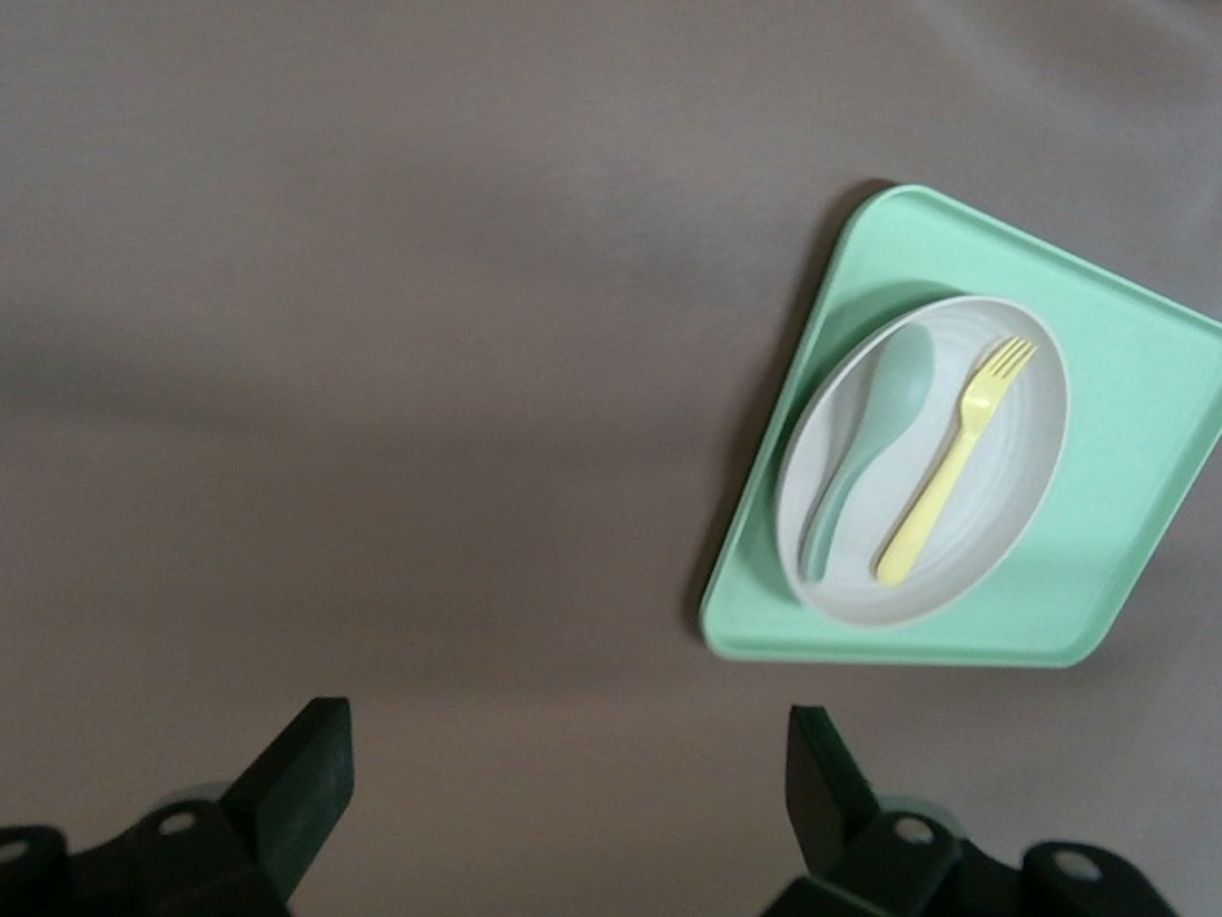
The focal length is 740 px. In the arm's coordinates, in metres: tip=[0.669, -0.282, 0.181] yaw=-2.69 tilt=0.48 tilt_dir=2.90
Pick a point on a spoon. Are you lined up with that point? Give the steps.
Spoon: at (902, 381)
Where the gripper would land: (434, 464)
Gap right in the image ≈ 0.224 m
Gap up in the image ≈ 0.019 m
Image right, in the arm's axes = (cos(yaw), sin(yaw)) = (cos(-2.69), sin(-2.69)) = (-0.900, -0.436)
Image up, in the arm's axes = (-sin(yaw), cos(yaw)) = (0.436, -0.900)
Move = gap right · image right + gap up · image up = 0.224 · (-0.900, -0.436) + 0.019 · (0.436, -0.900) = (-0.193, -0.115) m
Target = tip + move = (0.669, -0.282) + (-0.193, -0.115) = (0.476, -0.397) m
Distance to move = √((-0.193)² + (-0.115)²) = 0.225 m
Lined up (within 0.02 m)? 0.225 ≥ 0.02, so no
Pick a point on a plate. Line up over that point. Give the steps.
Plate: at (1007, 476)
Where the gripper would land: (434, 464)
Gap right in the image ≈ 0.340 m
Gap up in the image ≈ -0.062 m
Image right, in the arm's axes = (cos(yaw), sin(yaw)) = (cos(-2.69), sin(-2.69)) = (-0.900, -0.436)
Image up, in the arm's axes = (-sin(yaw), cos(yaw)) = (0.436, -0.900)
Move = gap right · image right + gap up · image up = 0.340 · (-0.900, -0.436) + (-0.062) · (0.436, -0.900) = (-0.333, -0.092) m
Target = tip + move = (0.669, -0.282) + (-0.333, -0.092) = (0.336, -0.374) m
Distance to move = √((-0.333)² + (-0.092)²) = 0.345 m
Already lined up (within 0.02 m)? 0.345 ≥ 0.02, so no
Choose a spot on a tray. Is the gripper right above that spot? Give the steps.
Tray: at (913, 247)
Where the gripper would land: (434, 464)
Gap right in the image ≈ 0.247 m
Gap up in the image ≈ 0.079 m
Image right, in the arm's axes = (cos(yaw), sin(yaw)) = (cos(-2.69), sin(-2.69)) = (-0.900, -0.436)
Image up, in the arm's axes = (-sin(yaw), cos(yaw)) = (0.436, -0.900)
Move = gap right · image right + gap up · image up = 0.247 · (-0.900, -0.436) + 0.079 · (0.436, -0.900) = (-0.188, -0.179) m
Target = tip + move = (0.669, -0.282) + (-0.188, -0.179) = (0.481, -0.461) m
Distance to move = √((-0.188)² + (-0.179)²) = 0.260 m
Lined up (within 0.02 m)? 0.260 ≥ 0.02, so no
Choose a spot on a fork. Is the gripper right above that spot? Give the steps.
Fork: at (999, 371)
Where the gripper would land: (434, 464)
Gap right in the image ≈ 0.311 m
Gap up in the image ≈ 0.009 m
Image right, in the arm's axes = (cos(yaw), sin(yaw)) = (cos(-2.69), sin(-2.69)) = (-0.900, -0.436)
Image up, in the arm's axes = (-sin(yaw), cos(yaw)) = (0.436, -0.900)
Move = gap right · image right + gap up · image up = 0.311 · (-0.900, -0.436) + 0.009 · (0.436, -0.900) = (-0.276, -0.144) m
Target = tip + move = (0.669, -0.282) + (-0.276, -0.144) = (0.393, -0.426) m
Distance to move = √((-0.276)² + (-0.144)²) = 0.311 m
Lined up (within 0.02 m)? 0.311 ≥ 0.02, so no
